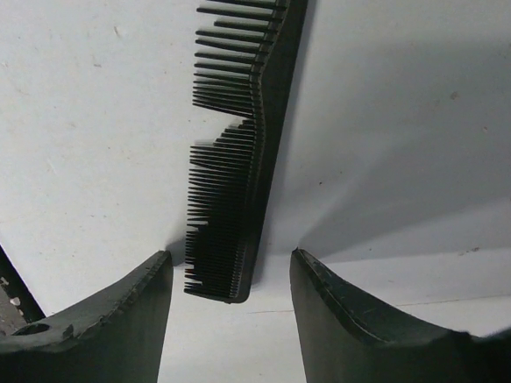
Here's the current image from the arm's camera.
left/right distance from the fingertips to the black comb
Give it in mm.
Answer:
4 millimetres right.
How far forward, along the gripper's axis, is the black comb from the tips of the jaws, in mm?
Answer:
18 millimetres.
